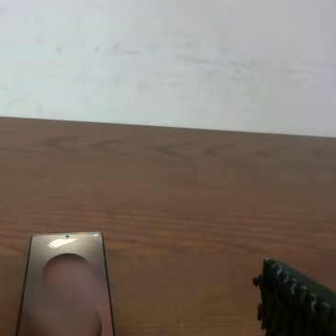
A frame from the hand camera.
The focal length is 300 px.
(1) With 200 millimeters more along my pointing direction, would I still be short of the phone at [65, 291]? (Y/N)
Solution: N
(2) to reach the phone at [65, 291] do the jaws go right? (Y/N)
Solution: N
